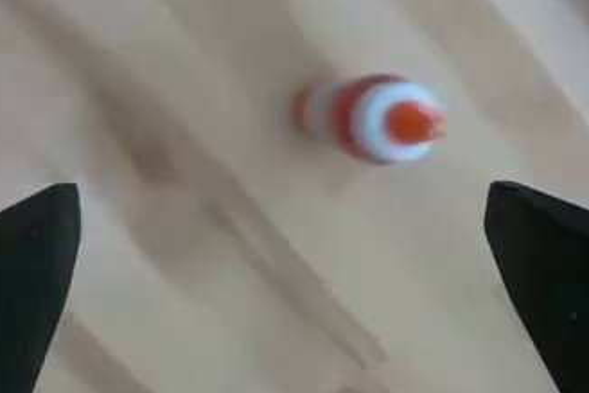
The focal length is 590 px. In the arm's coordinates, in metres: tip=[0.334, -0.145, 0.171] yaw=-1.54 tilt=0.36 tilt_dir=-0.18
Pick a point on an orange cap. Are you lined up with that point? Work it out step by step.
Orange cap: at (415, 121)
Where the gripper would land: (236, 155)
Error right in the picture ≈ 0.055 m
Error up in the picture ≈ 0.018 m
Picture right, in the arm's axes = (cos(yaw), sin(yaw)) = (cos(-1.54), sin(-1.54)) = (0.031, -1.000)
Picture up, in the arm's axes = (-sin(yaw), cos(yaw)) = (1.000, 0.031)
Move = error right × picture right + error up × picture up = 0.055 × (0.031, -1.000) + 0.018 × (1.000, 0.031) = (0.020, -0.054) m
Target = tip + move = (0.334, -0.145) + (0.020, -0.054) = (0.354, -0.199) m
Length of the move = √(0.020² + (-0.054)²) = 0.058 m
Lined up (within 0.02 m)? 0.058 ≥ 0.02, so no
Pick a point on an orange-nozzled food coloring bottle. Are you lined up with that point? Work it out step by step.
Orange-nozzled food coloring bottle: at (376, 115)
Where the gripper would land: (236, 155)
Error right in the picture ≈ 0.043 m
Error up in the picture ≈ 0.021 m
Picture right, in the arm's axes = (cos(yaw), sin(yaw)) = (cos(-1.54), sin(-1.54)) = (0.031, -1.000)
Picture up, in the arm's axes = (-sin(yaw), cos(yaw)) = (1.000, 0.031)
Move = error right × picture right + error up × picture up = 0.043 × (0.031, -1.000) + 0.021 × (1.000, 0.031) = (0.022, -0.042) m
Target = tip + move = (0.334, -0.145) + (0.022, -0.042) = (0.356, -0.187) m
Length of the move = √(0.022² + (-0.042)²) = 0.047 m
Lined up (within 0.02 m)? 0.047 ≥ 0.02, so no
